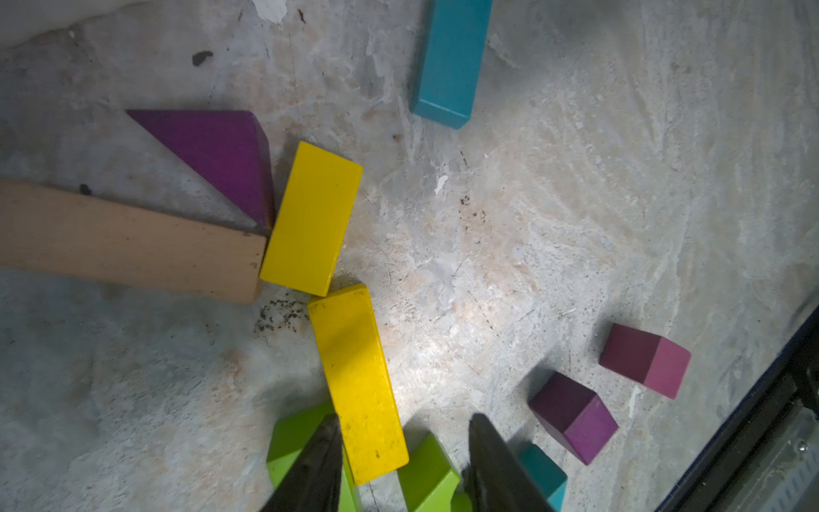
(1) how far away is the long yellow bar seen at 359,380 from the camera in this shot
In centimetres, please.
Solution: 14.0 cm
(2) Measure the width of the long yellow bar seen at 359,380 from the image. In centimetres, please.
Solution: 2.9 cm
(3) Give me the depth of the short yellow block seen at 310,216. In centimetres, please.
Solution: 13.0 cm
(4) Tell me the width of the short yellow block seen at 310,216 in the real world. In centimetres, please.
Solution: 3.0 cm
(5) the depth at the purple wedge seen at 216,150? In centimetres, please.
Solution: 10.6 cm
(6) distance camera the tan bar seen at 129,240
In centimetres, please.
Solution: 11.4 cm
